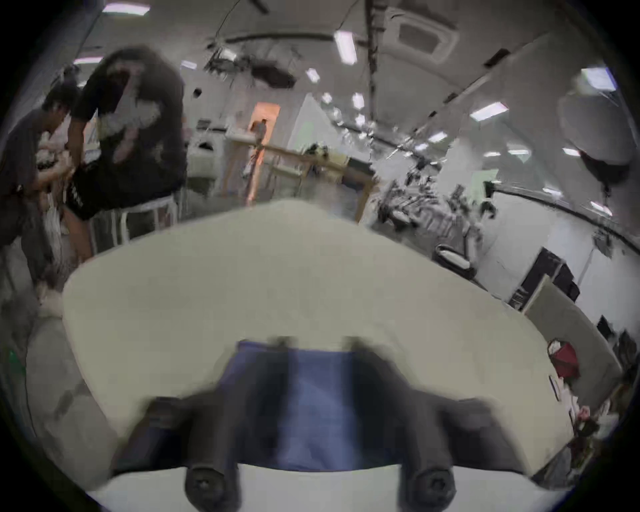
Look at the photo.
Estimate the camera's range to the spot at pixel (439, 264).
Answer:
approximately 7.6 ft
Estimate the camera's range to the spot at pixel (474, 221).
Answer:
approximately 6.2 ft
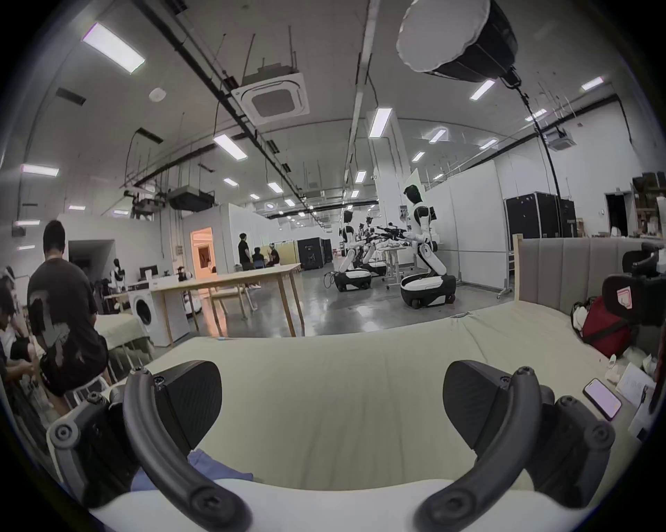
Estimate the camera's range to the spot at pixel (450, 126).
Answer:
approximately 18.1 ft
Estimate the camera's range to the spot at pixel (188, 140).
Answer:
approximately 14.4 ft
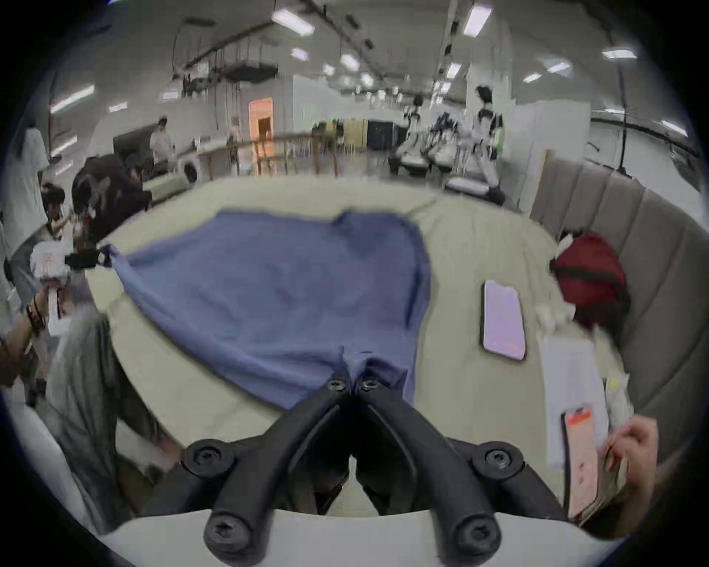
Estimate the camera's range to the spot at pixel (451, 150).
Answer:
approximately 12.1 ft
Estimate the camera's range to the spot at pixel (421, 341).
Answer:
approximately 0.8 ft
